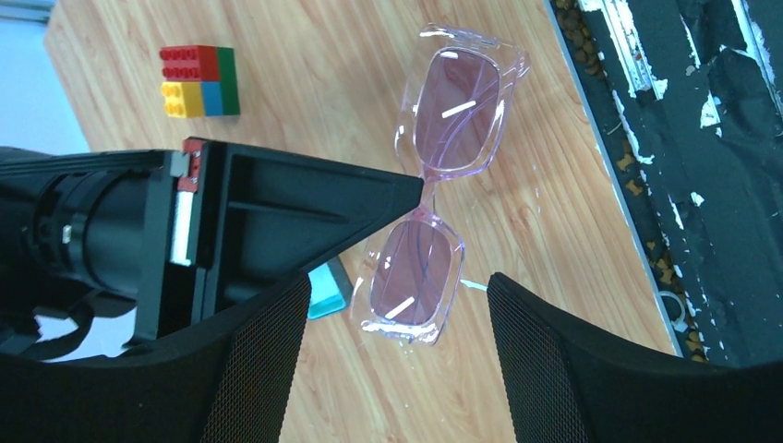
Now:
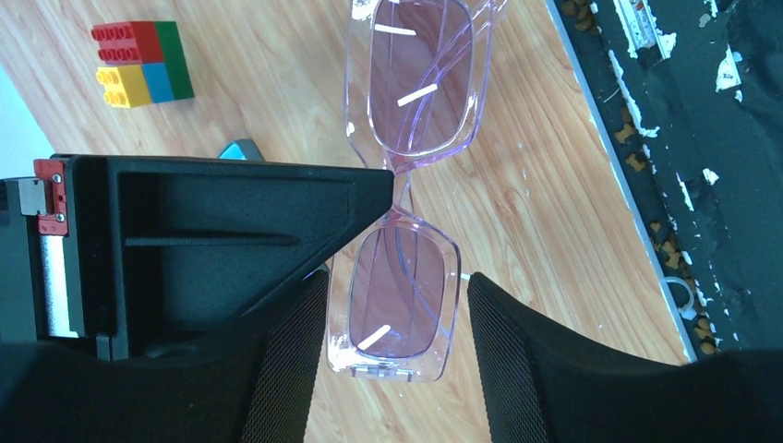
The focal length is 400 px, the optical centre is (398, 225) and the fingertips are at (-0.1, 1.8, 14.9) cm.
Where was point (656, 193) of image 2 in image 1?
[651, 214]
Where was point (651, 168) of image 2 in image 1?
[647, 191]
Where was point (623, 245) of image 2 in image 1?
[622, 256]
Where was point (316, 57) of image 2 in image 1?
[359, 85]
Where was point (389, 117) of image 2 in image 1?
[427, 139]
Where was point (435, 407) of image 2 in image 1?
[439, 418]
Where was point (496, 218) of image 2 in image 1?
[509, 231]
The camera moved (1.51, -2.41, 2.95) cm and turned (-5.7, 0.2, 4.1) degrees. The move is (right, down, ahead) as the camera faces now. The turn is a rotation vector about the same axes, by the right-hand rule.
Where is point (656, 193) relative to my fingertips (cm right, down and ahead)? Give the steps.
Same point in image 1: (651, 214)
Lens distortion: small
Without the rotation = (651, 214) rotated by (5.7, -0.2, -4.1) degrees = (649, 156)
Parallax in y = 156 - 193 = -37 px
Pixels from centre = 156 - 225 = -69 px
Depth = (focal length * move down - pixels from centre * move ahead) / parallax = (400 * (-2.41) - (-69) * 2.95) / (-37) = (-964 - (-203.55)) / (-37) = -760.45 / (-37) = 20.6 cm
Right of the camera ~ 13.5 cm
Down from the camera ~ -1.7 cm
From the fingertips = (right, down, depth) - fingertips = (13.5, -1.7, 20.6) - (-0.1, 1.8, 14.9) = (13.6, -3.5, 5.7) cm
Would the fingertips close on that exact spot? no
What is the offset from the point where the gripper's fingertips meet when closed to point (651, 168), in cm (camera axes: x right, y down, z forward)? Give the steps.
Same point in image 1: (647, 191)
Lens distortion: small
Without the rotation = (647, 191) rotated by (5.7, -0.2, -4.1) degrees = (644, 133)
Parallax in y = 133 - 168 = -35 px
Pixels from centre = 133 - 225 = -92 px
Depth = (focal length * move down - pixels from centre * move ahead) / parallax = (400 * (-2.41) - (-92) * 2.95) / (-35) = (-964 - (-271.4)) / (-35) = -692.6 / (-35) = 19.8 cm
Right of the camera ~ 12.7 cm
Down from the camera ~ -2.9 cm
From the fingertips = (right, down, depth) - fingertips = (12.7, -2.9, 19.8) - (-0.1, 1.8, 14.9) = (12.8, -4.7, 4.9) cm
Would the fingertips close on that exact spot? no
